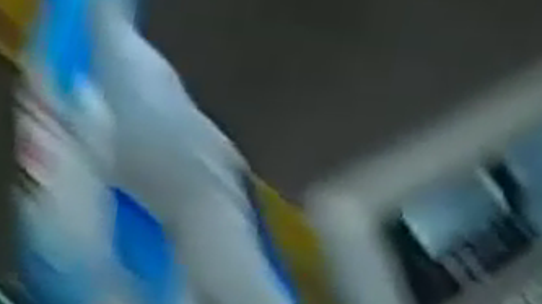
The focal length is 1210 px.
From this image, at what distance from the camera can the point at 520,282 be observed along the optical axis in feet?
2.621

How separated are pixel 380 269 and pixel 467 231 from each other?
0.065 meters

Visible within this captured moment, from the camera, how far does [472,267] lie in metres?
0.779

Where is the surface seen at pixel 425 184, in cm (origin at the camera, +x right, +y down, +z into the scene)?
(9.7, 2.0, 75.8)

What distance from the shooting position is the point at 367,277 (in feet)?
2.510

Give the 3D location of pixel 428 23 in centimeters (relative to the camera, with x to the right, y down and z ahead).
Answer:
(31.4, -25.5, 242.3)

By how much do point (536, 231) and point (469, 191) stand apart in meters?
0.069

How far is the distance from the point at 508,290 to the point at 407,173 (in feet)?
0.374

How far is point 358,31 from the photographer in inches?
98.18

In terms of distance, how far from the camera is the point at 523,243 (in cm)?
79.6

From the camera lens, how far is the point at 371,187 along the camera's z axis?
0.748 meters

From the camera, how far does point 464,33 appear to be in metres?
2.376

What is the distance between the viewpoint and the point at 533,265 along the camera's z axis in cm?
80.6

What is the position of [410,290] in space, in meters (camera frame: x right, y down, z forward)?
(0.088, 0.087, 0.757)

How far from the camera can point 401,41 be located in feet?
8.065
